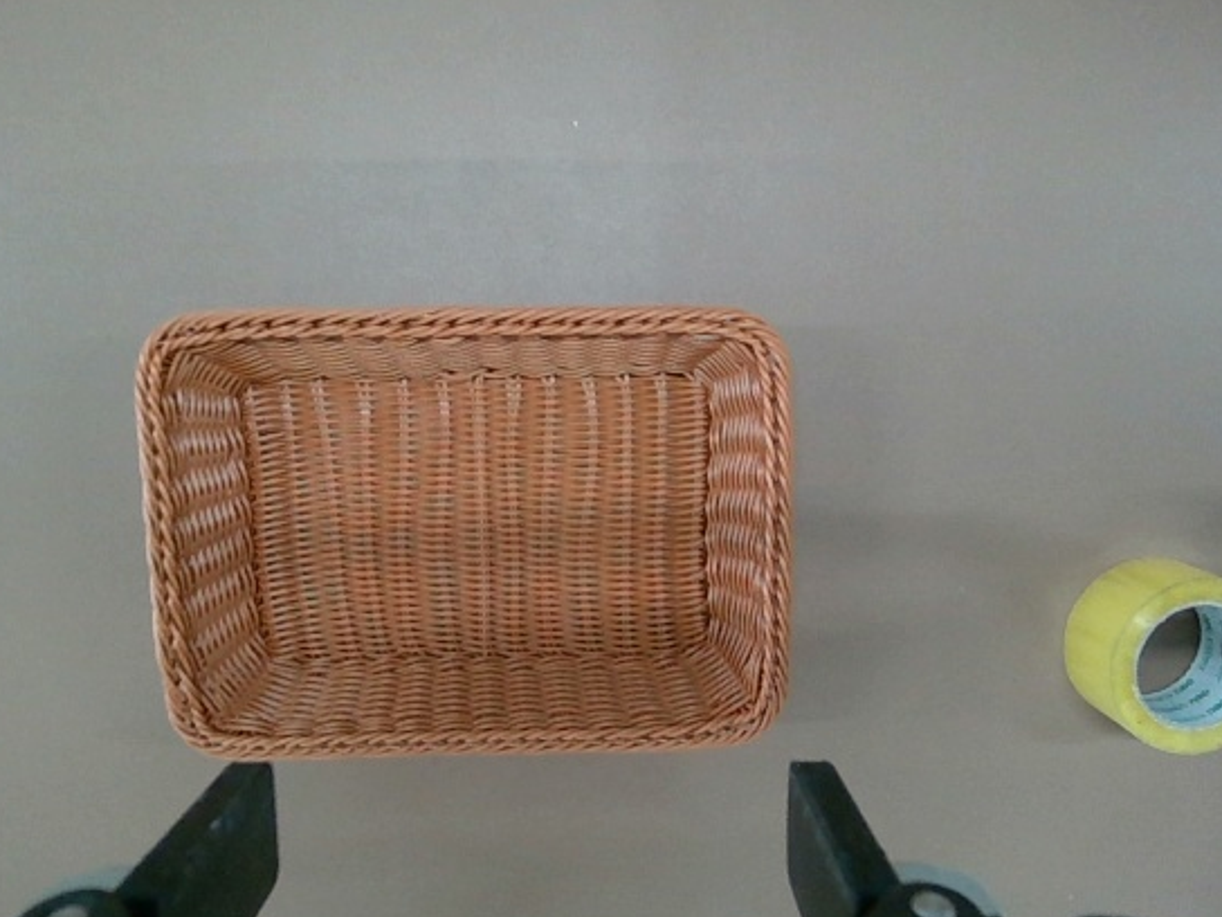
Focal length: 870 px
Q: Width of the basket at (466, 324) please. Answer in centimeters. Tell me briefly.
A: Edge to edge, the basket at (466, 324) spans 23.0 centimeters.
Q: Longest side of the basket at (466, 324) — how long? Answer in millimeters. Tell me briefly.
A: Physically, the basket at (466, 324) is about 325 millimeters in length.
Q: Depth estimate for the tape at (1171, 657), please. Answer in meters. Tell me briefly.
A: The tape at (1171, 657) is at a depth of 0.560 meters.
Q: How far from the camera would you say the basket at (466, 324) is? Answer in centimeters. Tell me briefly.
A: Measured from the camera, the basket at (466, 324) is 44.2 centimeters away.
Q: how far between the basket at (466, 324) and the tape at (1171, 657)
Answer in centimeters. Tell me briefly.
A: The straight-line distance between the basket at (466, 324) and the tape at (1171, 657) is 49.7 centimeters.
